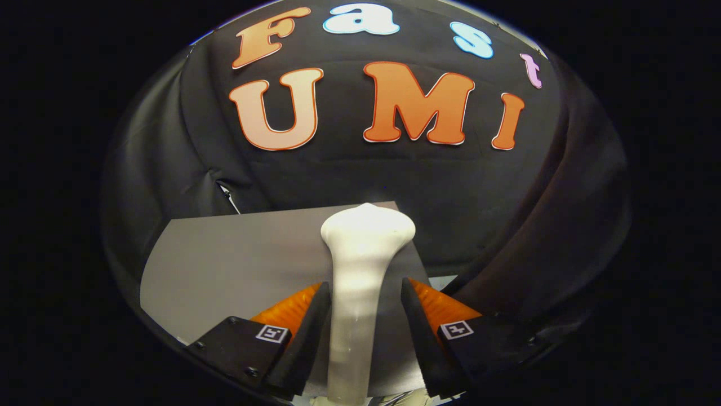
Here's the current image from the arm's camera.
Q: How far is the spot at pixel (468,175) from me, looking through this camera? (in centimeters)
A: The camera is separated from the spot at pixel (468,175) by 63.4 centimeters.
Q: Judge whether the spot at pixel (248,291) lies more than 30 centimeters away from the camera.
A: Nope.
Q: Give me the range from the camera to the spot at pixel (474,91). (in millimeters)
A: The distance between the lens and the spot at pixel (474,91) is 392 millimeters.
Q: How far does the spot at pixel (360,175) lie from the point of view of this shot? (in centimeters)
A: The spot at pixel (360,175) appears at a camera distance of 66.7 centimeters.
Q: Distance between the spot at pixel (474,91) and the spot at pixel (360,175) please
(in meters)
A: The segment joining the spot at pixel (474,91) and the spot at pixel (360,175) has a length of 0.550 meters.
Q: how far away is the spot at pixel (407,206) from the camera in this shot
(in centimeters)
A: Along the camera's viewing axis, the spot at pixel (407,206) is 76.4 centimeters out.
